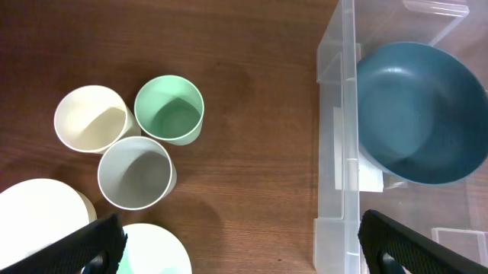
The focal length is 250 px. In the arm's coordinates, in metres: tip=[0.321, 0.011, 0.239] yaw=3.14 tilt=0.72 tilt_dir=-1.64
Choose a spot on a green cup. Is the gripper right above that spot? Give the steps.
Green cup: pixel (170, 107)
Spot straight below the gripper: (231, 209)
Offset right in the image ≈ -0.091 m
Offset up in the image ≈ 0.138 m
Image right, in the arm's axes = (cos(yaw), sin(yaw)) = (cos(3.14), sin(3.14)) = (-1.000, 0.002)
Image up, in the arm's axes = (-sin(yaw), cos(yaw)) = (-0.002, -1.000)
Move = offset right × image right + offset up × image up = -0.091 × (-1.000, 0.002) + 0.138 × (-0.002, -1.000) = (0.091, -0.138) m
Goal = tip + move = (0.321, 0.011) + (0.091, -0.138) = (0.412, -0.127) m
Length of the move = √(0.091² + (-0.138)²) = 0.165 m
Lined up (within 0.02 m)? 0.165 ≥ 0.02, so no
